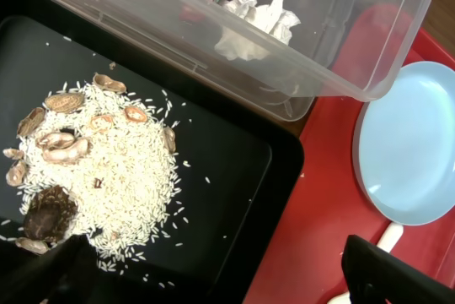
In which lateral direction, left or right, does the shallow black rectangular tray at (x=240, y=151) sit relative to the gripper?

right

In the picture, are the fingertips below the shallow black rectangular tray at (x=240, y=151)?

yes

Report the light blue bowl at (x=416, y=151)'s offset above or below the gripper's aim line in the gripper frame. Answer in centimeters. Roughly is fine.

7 cm down

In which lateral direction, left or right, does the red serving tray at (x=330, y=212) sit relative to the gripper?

right

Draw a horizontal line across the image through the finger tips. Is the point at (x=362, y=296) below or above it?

below

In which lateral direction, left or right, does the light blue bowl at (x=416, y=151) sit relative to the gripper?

right

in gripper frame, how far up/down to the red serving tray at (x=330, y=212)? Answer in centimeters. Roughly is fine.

12 cm down

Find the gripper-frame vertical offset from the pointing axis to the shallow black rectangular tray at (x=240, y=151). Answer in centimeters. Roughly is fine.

4 cm down

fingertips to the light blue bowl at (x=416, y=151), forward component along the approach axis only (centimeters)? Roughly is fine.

22 cm

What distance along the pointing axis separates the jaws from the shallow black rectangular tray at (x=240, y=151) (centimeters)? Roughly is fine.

16 cm

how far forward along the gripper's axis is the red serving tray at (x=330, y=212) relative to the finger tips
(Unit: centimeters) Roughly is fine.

17 cm

